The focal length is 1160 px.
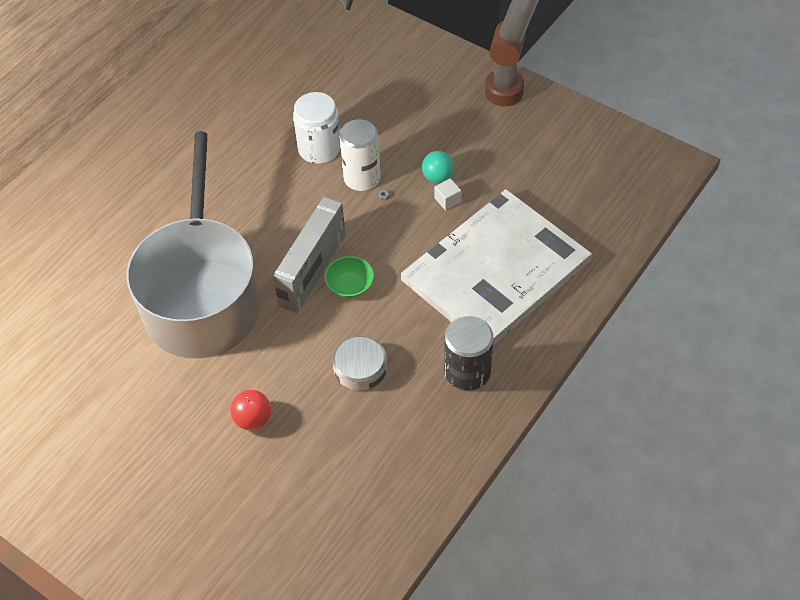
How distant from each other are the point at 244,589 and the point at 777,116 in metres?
2.35

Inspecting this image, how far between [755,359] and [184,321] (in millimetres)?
1667

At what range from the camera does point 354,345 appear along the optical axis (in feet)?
6.06

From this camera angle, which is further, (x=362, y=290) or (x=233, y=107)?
(x=233, y=107)

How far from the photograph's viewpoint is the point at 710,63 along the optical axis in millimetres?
3499

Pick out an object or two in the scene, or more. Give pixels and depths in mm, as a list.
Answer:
- can [360, 154]: 1985 mm
- box [497, 265]: 1944 mm

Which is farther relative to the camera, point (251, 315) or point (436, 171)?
point (436, 171)

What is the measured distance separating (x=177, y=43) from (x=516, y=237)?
2.674 ft

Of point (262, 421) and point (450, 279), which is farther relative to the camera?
point (450, 279)

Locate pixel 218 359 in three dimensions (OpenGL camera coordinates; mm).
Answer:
(-293, -96, -1880)

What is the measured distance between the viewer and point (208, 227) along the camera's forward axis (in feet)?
6.26

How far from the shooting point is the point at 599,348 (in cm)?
294.5

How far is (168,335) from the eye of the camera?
1.83 meters

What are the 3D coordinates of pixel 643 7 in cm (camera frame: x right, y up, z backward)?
(76.2, 91.5, -364.3)

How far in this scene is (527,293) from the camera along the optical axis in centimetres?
191.1

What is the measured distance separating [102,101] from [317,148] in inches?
17.86

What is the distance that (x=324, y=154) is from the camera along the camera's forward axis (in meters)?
2.08

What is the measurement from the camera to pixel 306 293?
6.340ft
